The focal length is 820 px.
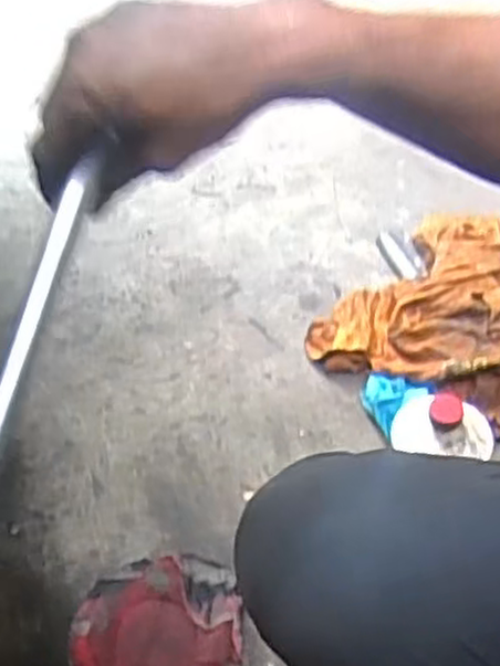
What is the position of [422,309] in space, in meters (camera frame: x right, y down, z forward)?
(0.204, -0.028, 0.981)

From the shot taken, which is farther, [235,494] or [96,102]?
[235,494]

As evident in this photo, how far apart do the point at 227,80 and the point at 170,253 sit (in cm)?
79.0

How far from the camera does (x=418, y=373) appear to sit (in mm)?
946

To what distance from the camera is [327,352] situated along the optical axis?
0.992 meters

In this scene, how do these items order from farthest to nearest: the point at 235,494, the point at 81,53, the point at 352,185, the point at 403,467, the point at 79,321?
the point at 352,185
the point at 79,321
the point at 235,494
the point at 403,467
the point at 81,53

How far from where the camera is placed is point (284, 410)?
3.186 ft

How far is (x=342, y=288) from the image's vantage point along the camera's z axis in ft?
3.615

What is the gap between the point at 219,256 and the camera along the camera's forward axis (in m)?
1.148

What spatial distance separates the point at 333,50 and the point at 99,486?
25.59 inches

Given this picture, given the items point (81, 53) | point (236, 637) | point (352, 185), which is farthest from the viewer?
point (352, 185)

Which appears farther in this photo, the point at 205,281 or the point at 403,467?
the point at 205,281

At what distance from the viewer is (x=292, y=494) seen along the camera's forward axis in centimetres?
42.3

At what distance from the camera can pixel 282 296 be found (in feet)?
3.603

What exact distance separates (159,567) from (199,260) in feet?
1.527

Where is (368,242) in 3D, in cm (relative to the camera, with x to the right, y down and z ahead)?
(16.7, -12.9, 116.4)

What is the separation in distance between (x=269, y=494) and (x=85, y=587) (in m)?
0.456

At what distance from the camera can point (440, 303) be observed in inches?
38.93

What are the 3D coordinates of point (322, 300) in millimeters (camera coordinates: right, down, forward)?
(95, -43, 1090)

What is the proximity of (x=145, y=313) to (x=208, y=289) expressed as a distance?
0.300 ft

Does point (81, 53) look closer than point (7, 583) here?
Yes

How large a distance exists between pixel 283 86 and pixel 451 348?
0.616 metres

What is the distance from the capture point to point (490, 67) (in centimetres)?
41.1
